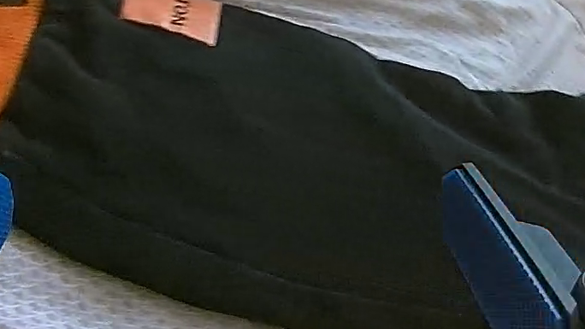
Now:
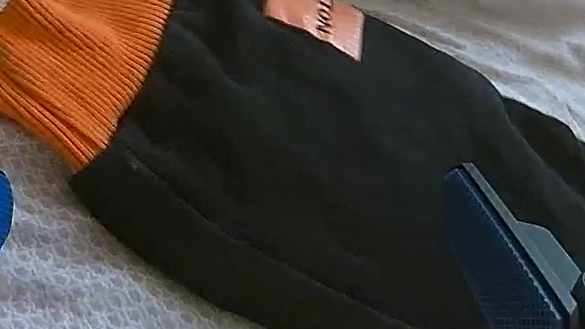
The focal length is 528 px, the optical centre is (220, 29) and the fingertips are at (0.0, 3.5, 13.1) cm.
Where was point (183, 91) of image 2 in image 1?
[47, 91]
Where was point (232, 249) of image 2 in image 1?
[105, 223]
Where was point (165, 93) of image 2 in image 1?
[32, 95]
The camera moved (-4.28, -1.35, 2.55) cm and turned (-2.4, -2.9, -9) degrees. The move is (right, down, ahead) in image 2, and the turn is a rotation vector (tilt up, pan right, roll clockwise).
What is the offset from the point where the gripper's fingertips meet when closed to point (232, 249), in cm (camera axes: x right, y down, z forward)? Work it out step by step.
In image 1: (105, 223)
Lens distortion: too large to triangulate
Depth by eye: about 13.6 cm
Right of the camera: about 0.3 cm
Down from the camera: about 6.1 cm
From the fingertips = (right, down, depth) - fingertips = (0.3, 6.1, 13.6) - (0.0, 3.5, 13.1) = (0.3, 2.6, 0.5) cm
Between the fingers? no
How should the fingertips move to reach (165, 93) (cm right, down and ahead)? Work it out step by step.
In image 1: (32, 95)
Lens distortion: too large to triangulate
Depth by eye: about 15.5 cm
Right of the camera = (x - centre x) * depth / focal length = (165 - 220) * 15.5 / 528 = -1.6 cm
Down from the camera = (y - centre y) * depth / focal length = (93 - 29) * 15.5 / 528 = 1.9 cm
From the fingertips = (right, down, depth) - fingertips = (-1.6, 1.9, 15.5) - (0.0, 3.5, 13.1) = (-1.6, -1.6, 2.4) cm
Between the fingers? no
